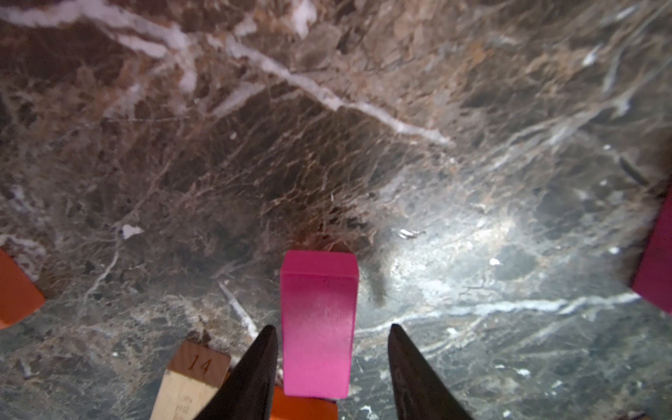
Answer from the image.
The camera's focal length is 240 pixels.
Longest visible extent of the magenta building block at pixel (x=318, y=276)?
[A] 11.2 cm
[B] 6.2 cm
[B]
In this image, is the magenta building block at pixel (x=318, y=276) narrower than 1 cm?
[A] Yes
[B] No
[B]
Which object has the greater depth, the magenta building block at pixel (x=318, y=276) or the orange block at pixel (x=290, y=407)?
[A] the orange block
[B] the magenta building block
[A]
